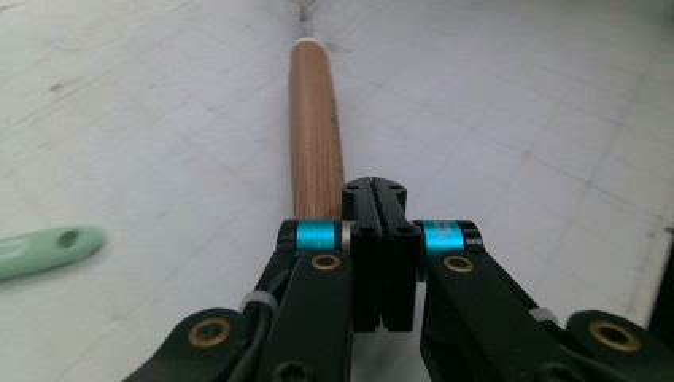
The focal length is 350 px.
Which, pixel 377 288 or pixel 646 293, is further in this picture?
pixel 646 293

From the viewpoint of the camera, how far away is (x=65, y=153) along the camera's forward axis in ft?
0.493

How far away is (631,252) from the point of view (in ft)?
0.366

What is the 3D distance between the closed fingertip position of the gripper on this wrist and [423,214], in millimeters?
24

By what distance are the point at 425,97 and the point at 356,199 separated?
0.090 metres

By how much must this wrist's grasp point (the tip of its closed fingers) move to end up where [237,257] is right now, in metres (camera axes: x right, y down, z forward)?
(-0.044, 0.015, 0.004)

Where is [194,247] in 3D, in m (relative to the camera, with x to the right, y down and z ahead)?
(-0.050, 0.020, 0.121)

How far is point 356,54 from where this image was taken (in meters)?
0.180

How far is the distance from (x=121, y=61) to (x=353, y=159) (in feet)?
0.483

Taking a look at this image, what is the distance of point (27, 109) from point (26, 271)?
9.9cm

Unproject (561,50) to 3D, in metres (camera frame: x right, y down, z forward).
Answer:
(0.114, -0.071, 0.174)

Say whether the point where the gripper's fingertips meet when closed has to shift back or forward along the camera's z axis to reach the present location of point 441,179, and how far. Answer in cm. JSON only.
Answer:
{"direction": "forward", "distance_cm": 1.9}

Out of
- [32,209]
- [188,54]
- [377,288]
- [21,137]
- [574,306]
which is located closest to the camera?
[377,288]

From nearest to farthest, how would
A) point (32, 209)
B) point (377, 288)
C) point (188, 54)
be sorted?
point (377, 288) < point (32, 209) < point (188, 54)

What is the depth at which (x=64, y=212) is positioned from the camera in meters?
0.132

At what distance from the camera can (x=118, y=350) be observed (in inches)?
4.03

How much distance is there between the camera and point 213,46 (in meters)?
0.192

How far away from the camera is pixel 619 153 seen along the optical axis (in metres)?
0.135

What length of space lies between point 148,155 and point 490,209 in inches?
5.50

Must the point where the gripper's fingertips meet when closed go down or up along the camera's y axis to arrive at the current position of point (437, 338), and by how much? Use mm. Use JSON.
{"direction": "down", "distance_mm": 21}

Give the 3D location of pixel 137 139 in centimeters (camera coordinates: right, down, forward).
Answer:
(-8.9, -2.3, 15.3)

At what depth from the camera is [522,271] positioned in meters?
0.110

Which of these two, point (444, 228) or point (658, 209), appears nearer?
point (444, 228)

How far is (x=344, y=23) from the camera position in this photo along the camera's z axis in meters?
0.198

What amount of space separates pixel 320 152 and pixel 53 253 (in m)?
0.097

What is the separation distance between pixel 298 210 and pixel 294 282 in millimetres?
45
